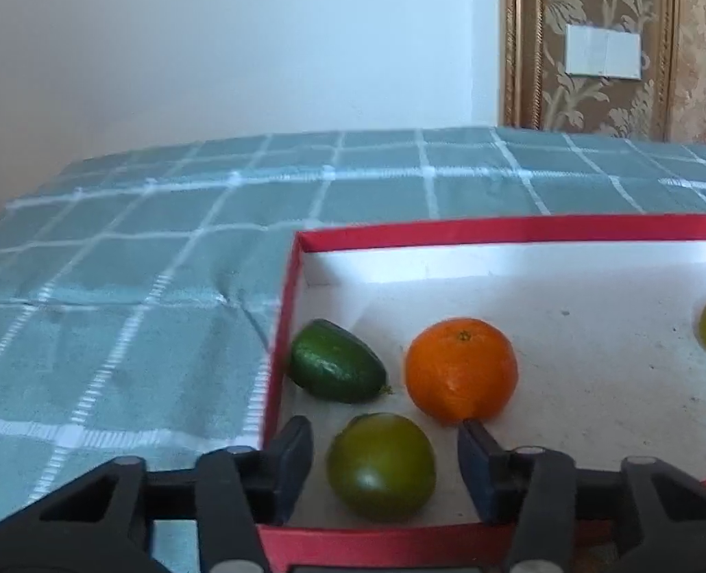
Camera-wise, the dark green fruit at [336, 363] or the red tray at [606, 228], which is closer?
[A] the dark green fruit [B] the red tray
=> [A] the dark green fruit
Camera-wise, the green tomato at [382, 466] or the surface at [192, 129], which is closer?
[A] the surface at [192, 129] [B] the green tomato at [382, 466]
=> [B] the green tomato at [382, 466]
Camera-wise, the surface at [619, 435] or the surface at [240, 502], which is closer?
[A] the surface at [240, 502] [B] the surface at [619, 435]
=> [A] the surface at [240, 502]
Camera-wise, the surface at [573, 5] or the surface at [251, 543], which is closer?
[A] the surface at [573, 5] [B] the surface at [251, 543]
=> [B] the surface at [251, 543]
